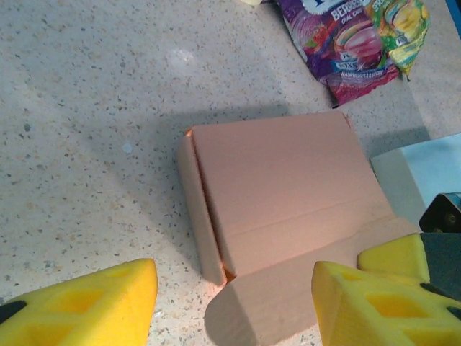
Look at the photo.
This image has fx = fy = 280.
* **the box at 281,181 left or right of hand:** right
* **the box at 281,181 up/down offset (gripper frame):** down by 0.021 m
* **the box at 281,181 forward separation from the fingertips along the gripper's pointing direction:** 0.104 m
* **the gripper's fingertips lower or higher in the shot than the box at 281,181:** lower
